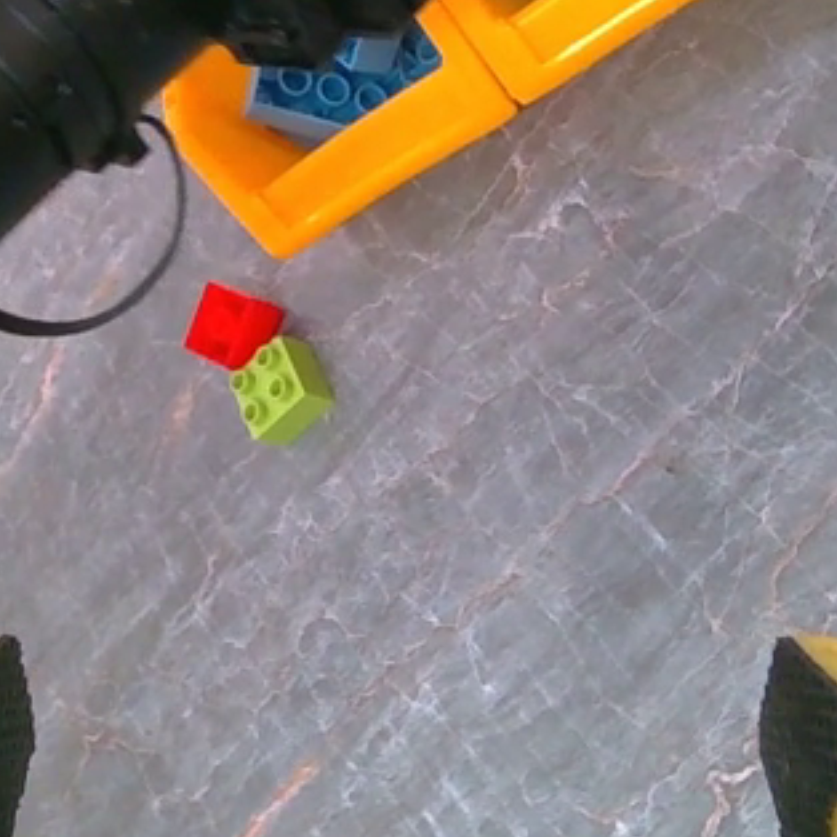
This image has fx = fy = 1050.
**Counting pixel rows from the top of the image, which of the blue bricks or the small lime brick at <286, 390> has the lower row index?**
the blue bricks

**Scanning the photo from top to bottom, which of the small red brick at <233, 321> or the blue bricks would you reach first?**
the blue bricks

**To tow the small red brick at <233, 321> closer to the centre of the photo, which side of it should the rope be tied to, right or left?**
right

